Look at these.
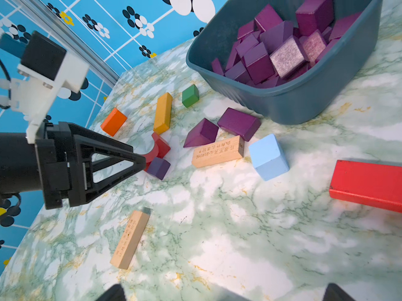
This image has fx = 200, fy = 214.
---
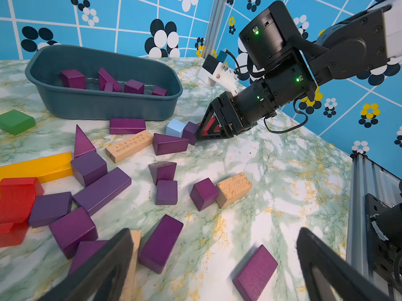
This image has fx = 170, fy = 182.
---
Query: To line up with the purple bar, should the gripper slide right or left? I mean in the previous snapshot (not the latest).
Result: Right.
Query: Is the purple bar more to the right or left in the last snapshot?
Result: Left.
